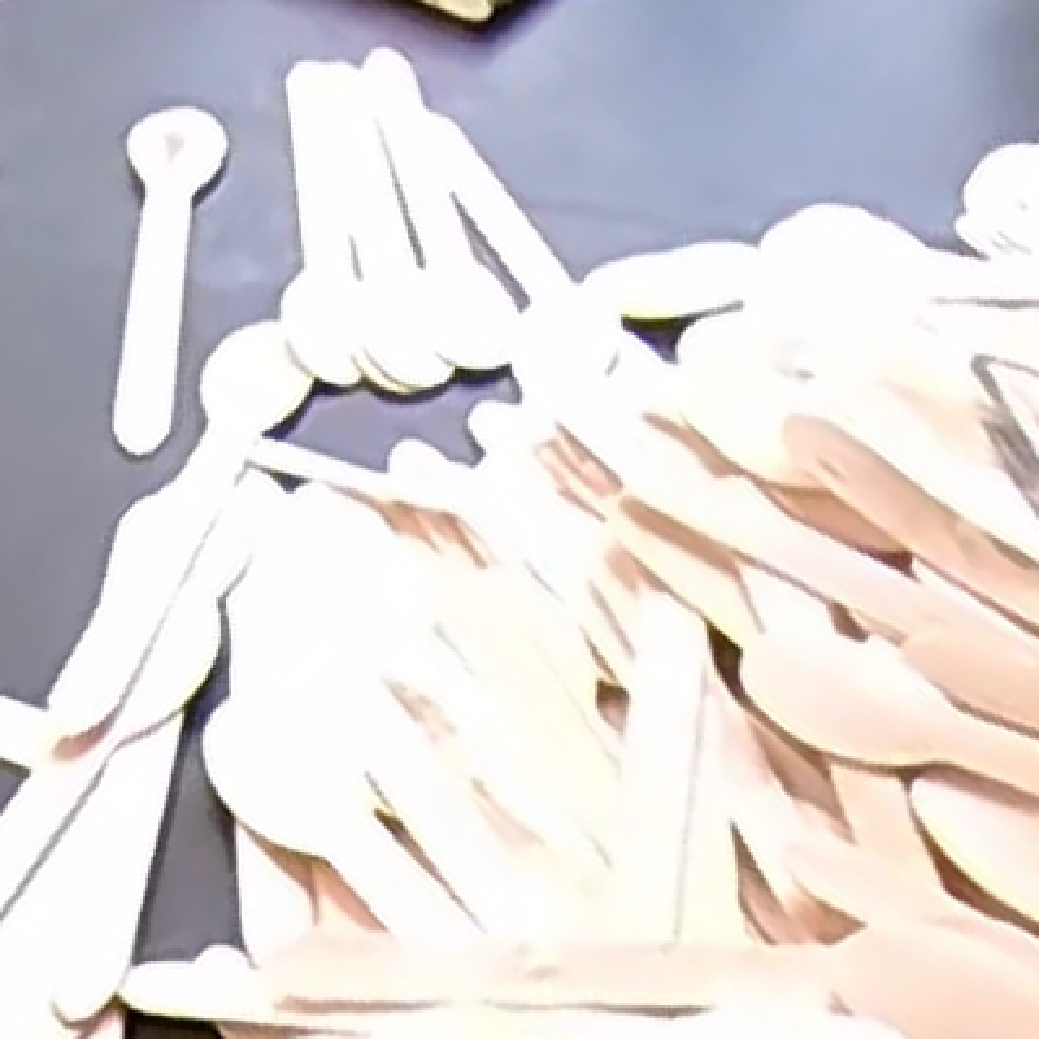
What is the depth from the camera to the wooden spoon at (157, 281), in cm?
59.6
